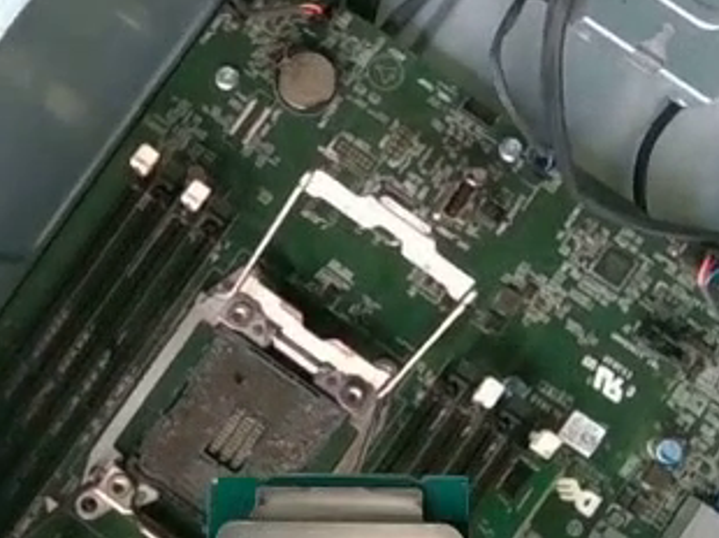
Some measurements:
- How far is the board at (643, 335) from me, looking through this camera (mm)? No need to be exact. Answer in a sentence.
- In camera coordinates, the board at (643, 335) has a depth of 320 millimetres.
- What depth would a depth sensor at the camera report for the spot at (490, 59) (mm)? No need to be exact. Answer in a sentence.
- The camera sees the spot at (490, 59) at a depth of 330 millimetres.
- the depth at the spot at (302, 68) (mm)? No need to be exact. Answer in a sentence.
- The spot at (302, 68) sits 311 millimetres from the camera.
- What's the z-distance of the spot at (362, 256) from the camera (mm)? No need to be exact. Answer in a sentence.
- Seen from the camera, the spot at (362, 256) lies at a depth of 316 millimetres.
